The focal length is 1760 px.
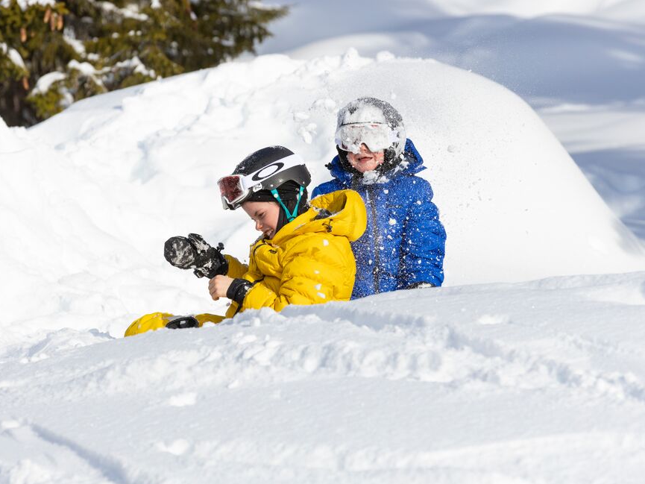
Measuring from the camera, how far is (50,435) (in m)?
4.79

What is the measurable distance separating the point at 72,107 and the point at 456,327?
15.9 m

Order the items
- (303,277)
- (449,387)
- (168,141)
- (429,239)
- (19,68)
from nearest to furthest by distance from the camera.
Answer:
(449,387)
(303,277)
(429,239)
(168,141)
(19,68)

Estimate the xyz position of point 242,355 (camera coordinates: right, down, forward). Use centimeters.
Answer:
(-24, 35, 535)

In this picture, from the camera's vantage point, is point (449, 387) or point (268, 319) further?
point (268, 319)

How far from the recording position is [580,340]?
4.86 meters

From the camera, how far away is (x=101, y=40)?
95.9 feet

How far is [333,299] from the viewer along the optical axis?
6.79m

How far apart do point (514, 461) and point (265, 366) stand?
1.43 m

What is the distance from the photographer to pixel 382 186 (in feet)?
26.1

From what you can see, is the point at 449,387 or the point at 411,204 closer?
the point at 449,387

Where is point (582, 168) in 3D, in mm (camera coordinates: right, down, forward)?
(4132, -1172, 27918)

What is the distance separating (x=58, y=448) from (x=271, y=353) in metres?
0.89

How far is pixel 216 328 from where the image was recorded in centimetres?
620

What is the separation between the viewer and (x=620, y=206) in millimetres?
25951

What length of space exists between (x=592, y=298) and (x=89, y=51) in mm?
24529

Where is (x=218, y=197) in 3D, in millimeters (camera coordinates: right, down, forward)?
(-922, -398, 15609)

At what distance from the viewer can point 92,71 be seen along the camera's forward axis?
2831 cm

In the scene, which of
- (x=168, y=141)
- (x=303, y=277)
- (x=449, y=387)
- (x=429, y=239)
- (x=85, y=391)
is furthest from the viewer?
(x=168, y=141)

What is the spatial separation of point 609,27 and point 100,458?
38.6m

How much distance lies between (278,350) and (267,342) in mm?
161

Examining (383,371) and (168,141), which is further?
(168,141)

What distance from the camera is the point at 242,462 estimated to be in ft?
13.5
